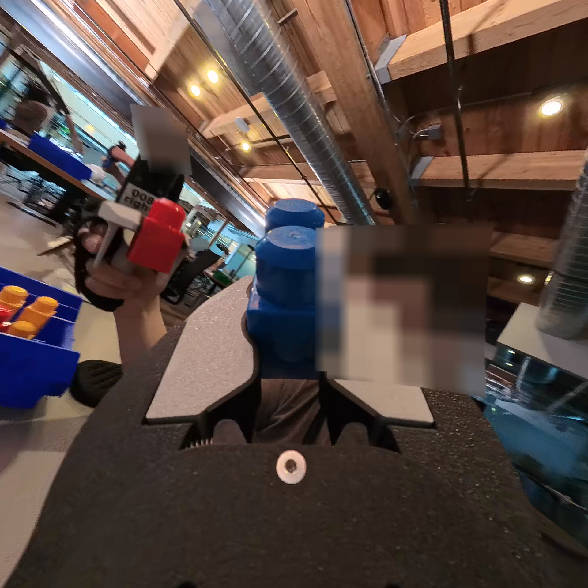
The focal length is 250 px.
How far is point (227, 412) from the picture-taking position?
6.7 centimetres

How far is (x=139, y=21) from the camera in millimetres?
3916

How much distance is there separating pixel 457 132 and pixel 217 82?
3.872 meters

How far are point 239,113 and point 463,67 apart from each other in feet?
10.847

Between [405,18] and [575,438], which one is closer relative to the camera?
[405,18]

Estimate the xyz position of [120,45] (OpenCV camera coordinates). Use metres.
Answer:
(-3.051, -4.363, 4.331)

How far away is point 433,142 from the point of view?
9.543 feet

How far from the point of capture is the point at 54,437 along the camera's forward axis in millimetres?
326

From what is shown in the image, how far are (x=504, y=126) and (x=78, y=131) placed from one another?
23.185 ft

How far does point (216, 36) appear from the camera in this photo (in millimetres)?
2128

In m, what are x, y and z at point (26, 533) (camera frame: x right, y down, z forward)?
(-0.252, 0.225, 0.232)

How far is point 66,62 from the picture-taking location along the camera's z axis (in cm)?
419.3

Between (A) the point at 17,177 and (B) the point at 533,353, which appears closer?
(A) the point at 17,177

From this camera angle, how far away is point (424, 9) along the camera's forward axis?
1998 millimetres

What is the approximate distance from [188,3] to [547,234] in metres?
4.985

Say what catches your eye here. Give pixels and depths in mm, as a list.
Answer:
- blue two-stud block [283,286]: 79 mm

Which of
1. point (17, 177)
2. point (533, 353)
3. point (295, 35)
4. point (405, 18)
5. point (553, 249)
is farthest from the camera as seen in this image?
point (533, 353)

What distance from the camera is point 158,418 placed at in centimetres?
6.1
